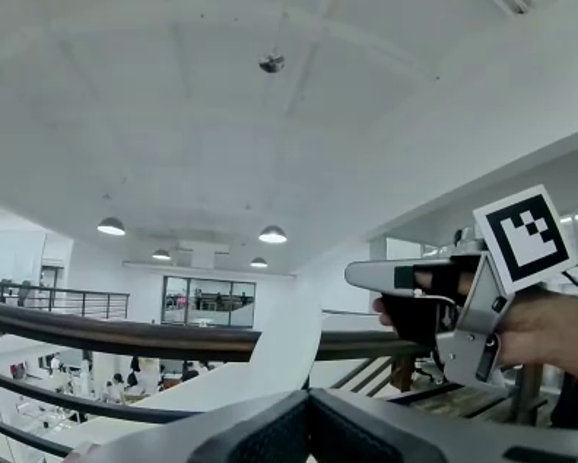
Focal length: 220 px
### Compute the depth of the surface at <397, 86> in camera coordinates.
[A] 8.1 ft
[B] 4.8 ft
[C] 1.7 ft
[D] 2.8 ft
A

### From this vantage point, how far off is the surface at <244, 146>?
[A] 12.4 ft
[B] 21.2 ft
A

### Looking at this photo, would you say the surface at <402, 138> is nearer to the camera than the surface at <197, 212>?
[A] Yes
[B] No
A

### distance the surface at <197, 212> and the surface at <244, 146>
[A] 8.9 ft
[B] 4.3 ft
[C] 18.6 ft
A

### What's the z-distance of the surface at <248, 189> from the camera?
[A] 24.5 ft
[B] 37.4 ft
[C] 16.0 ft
C

